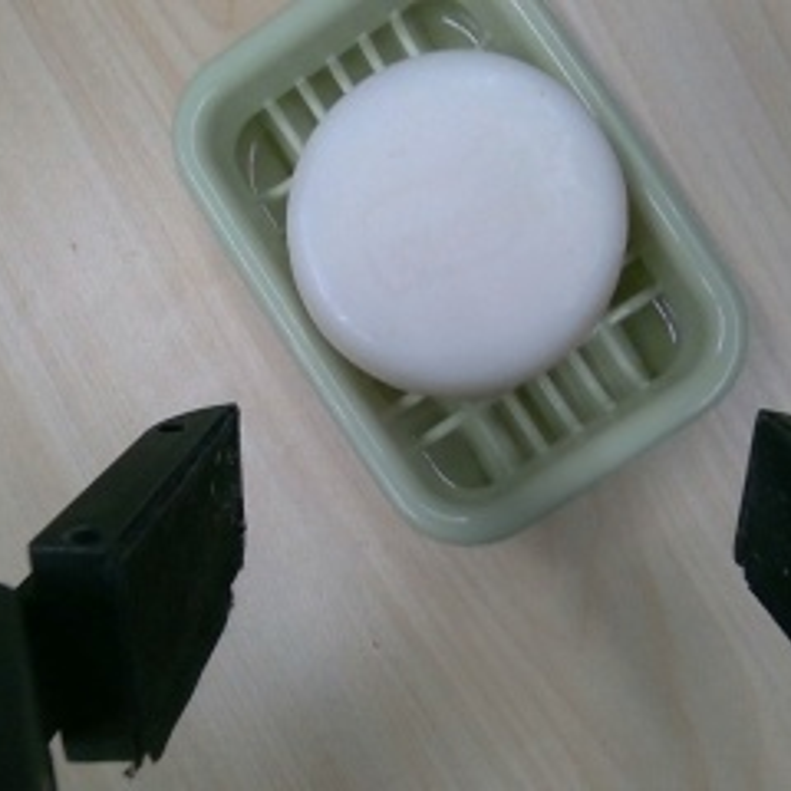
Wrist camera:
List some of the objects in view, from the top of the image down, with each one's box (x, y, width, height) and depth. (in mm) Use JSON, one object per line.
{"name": "green plastic soap dish", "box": [175, 0, 570, 544], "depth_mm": 166}
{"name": "white round soap", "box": [287, 53, 339, 343], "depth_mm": 130}

